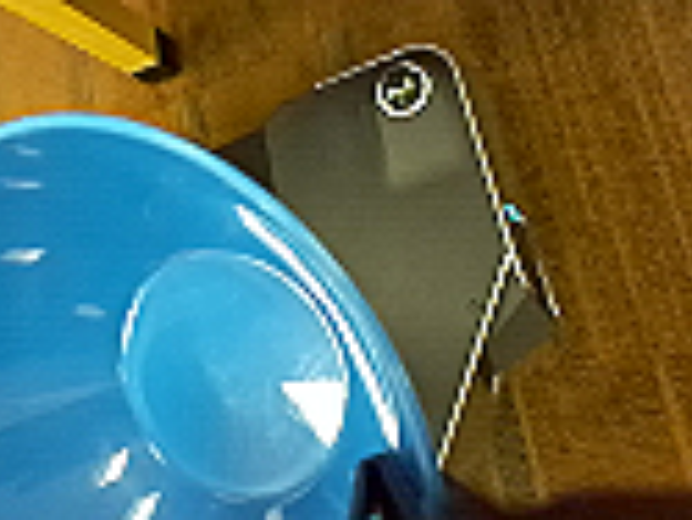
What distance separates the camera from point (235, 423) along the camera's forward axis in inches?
7.17

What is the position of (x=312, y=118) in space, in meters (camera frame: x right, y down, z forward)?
(-0.036, -0.153, 0.540)

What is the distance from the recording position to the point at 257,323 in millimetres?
179

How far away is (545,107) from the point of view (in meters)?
0.72

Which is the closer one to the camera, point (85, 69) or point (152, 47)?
point (152, 47)

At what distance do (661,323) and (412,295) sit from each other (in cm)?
40.0

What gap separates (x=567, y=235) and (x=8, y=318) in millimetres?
684

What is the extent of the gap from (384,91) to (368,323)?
1.413ft

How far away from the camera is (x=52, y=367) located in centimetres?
18.0

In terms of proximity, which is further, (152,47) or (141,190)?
(152,47)

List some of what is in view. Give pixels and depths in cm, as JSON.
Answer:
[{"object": "blue bowl", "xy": [135, 334], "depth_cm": 19.1}]

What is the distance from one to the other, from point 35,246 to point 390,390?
0.433ft

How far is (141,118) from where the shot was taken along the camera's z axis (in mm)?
1019

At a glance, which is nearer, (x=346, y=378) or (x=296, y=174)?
(x=346, y=378)

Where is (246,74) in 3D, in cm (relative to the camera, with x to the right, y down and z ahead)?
(-18.4, -34.3, 91.3)

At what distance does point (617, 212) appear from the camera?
68.4 cm

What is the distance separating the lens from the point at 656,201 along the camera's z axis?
66.9 centimetres

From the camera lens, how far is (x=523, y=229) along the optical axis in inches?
19.60
